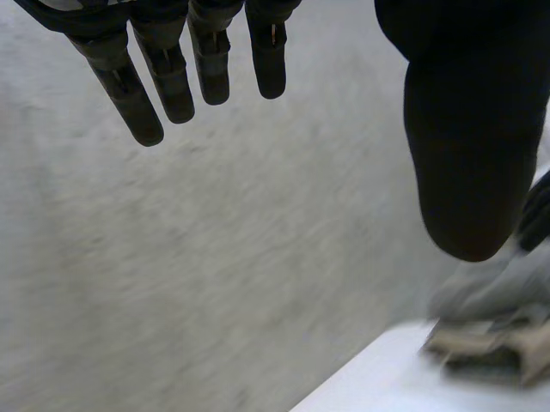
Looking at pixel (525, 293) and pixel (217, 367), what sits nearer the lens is pixel (525, 293).
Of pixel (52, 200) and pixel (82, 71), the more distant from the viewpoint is pixel (82, 71).
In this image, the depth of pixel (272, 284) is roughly 0.72m.
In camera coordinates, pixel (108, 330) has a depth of 0.53m.
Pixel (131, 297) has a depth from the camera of 0.57m.
